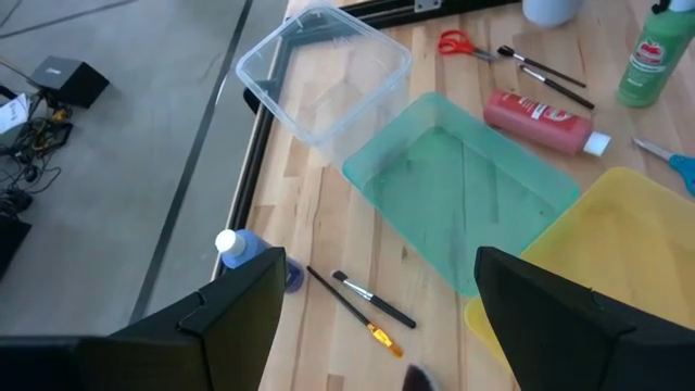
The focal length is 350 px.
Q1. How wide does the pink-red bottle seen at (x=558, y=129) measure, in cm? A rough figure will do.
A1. Approximately 5cm.

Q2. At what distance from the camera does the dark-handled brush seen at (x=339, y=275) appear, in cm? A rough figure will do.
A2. Approximately 51cm.

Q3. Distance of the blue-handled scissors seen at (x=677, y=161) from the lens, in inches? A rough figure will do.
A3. Approximately 17in.

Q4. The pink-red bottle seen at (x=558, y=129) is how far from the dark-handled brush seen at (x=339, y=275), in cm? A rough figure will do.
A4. Approximately 36cm.

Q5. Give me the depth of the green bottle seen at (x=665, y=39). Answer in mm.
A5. Approximately 390mm.

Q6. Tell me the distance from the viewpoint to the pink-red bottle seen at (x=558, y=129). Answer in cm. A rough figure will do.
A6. Approximately 46cm.

